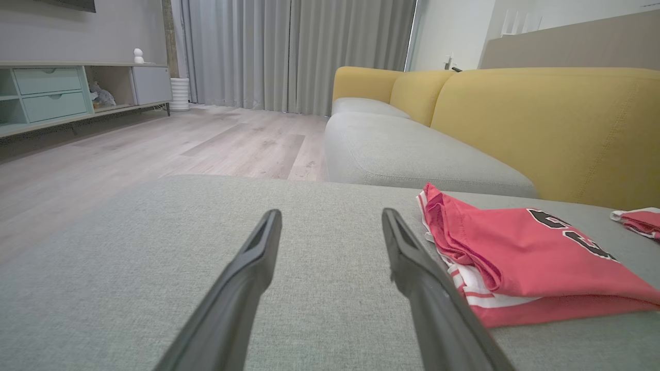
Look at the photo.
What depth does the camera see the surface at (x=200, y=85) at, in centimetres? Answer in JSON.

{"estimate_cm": 349.6}

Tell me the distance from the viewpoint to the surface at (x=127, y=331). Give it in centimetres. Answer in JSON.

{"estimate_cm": 17.5}

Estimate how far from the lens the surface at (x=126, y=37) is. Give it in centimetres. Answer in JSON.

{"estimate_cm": 227.8}

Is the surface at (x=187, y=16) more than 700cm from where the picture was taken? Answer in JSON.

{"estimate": false}

